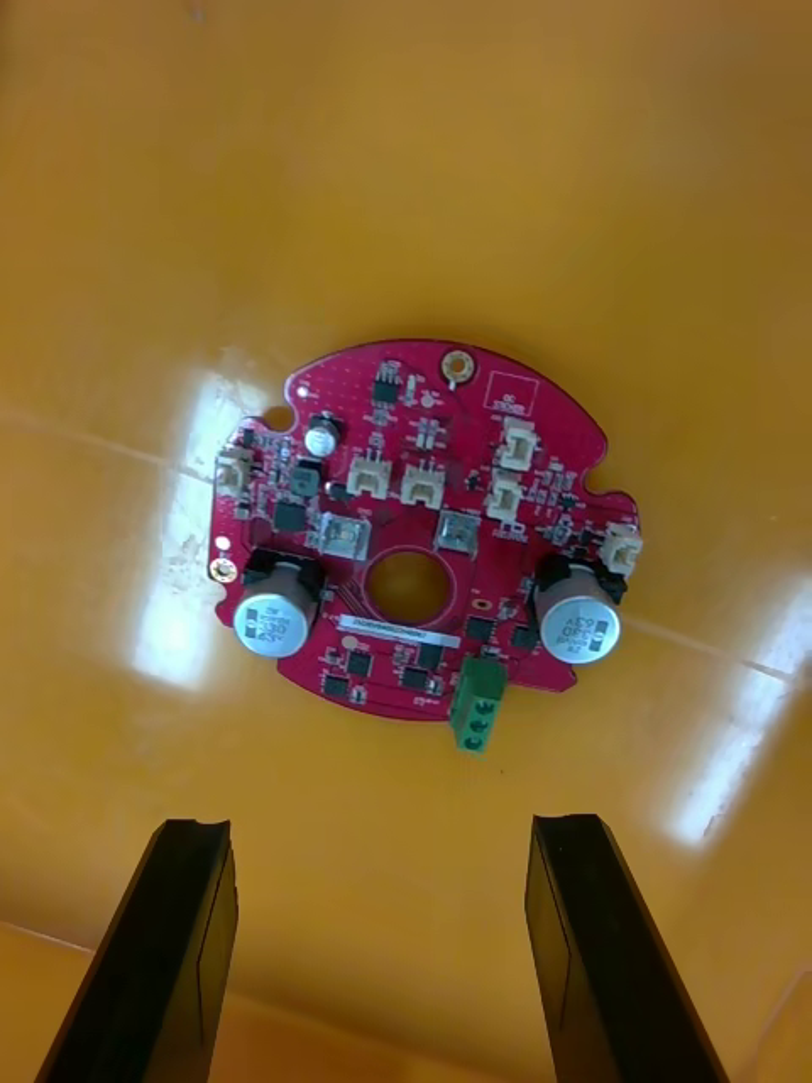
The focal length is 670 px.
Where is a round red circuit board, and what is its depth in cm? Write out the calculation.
Position in the image: (415, 542)
Endpoints: (215, 459), (621, 601)
Span in pixels = √((621 − 215)² + (601 − 459)²) = 430 px
Real span ≈ 8.8 cm
Depth = focal length × real span ÷ span in pixels = 670 × 8.8 ÷ 430 = 13.7 cm
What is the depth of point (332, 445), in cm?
13.1
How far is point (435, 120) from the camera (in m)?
0.132
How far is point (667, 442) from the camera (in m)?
0.146
